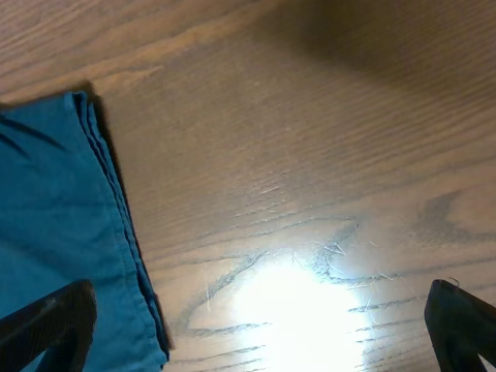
Projected onto the approach axis, the distance from the fingertips to the navy garment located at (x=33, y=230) comes to 20.9 cm.
The left-right offset of the navy garment with respect to the end effector is 22.6 cm left.
